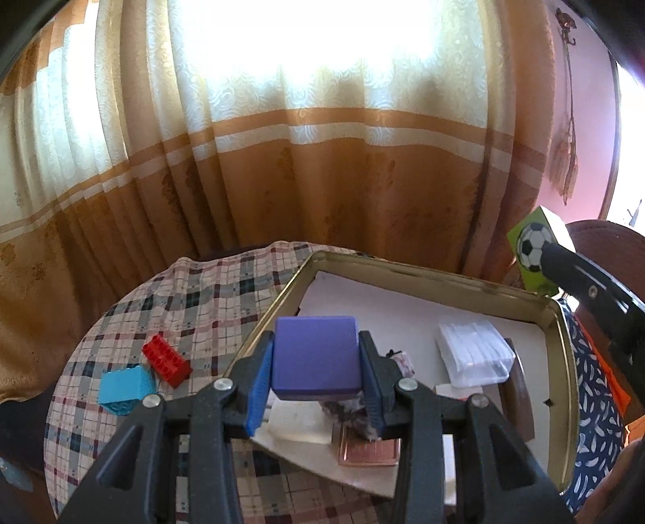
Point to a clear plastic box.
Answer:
(476, 352)

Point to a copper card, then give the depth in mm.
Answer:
(368,447), 139 mm

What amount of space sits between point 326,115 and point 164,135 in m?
0.371

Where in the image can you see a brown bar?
(519, 398)

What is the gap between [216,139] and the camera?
1.316 ft

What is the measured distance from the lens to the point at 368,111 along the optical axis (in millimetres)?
341

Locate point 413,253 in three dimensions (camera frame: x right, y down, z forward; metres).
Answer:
(0.230, -0.052, 0.544)

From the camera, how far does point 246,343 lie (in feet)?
0.640

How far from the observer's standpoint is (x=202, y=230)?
593mm

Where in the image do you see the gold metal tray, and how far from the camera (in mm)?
(435, 277), 227 mm

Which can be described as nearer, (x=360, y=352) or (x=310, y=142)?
(x=360, y=352)

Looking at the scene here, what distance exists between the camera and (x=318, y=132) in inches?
14.97

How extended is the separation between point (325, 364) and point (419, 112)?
478 millimetres

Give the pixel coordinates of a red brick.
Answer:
[166, 360]

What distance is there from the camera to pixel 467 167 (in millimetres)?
351

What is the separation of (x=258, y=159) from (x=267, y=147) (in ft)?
0.100

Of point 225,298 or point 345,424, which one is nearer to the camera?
point 345,424

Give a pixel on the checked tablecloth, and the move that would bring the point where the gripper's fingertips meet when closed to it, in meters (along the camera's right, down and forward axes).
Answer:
(194, 298), offset (-0.164, -0.004, 0.174)

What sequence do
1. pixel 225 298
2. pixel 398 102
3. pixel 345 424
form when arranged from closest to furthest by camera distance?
pixel 345 424
pixel 225 298
pixel 398 102

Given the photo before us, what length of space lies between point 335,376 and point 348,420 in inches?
2.44

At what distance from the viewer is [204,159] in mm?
449

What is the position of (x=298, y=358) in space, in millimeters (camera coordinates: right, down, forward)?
(-7, 36, 102)

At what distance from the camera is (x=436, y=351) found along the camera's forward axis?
8.08 inches
